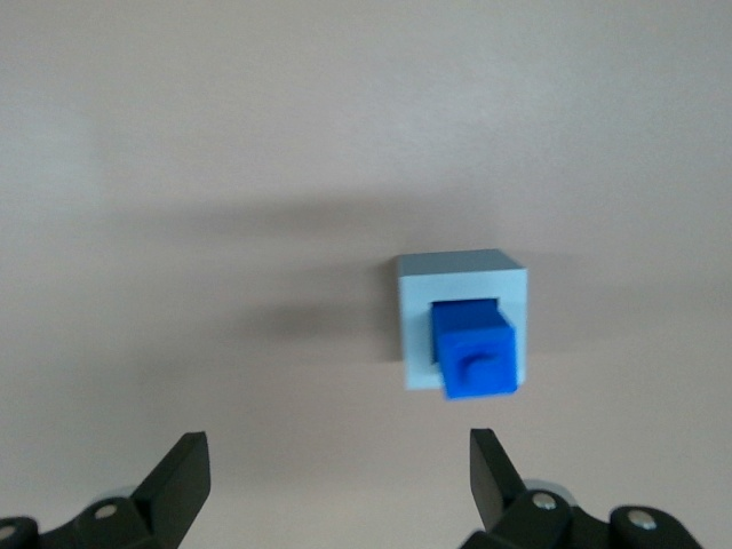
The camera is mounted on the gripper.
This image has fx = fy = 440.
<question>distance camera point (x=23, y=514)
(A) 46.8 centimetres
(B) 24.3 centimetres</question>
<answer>A</answer>
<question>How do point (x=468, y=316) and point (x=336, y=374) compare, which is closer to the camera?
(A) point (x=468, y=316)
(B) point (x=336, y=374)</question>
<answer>A</answer>
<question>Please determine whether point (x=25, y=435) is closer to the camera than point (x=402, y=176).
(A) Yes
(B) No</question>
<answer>B</answer>
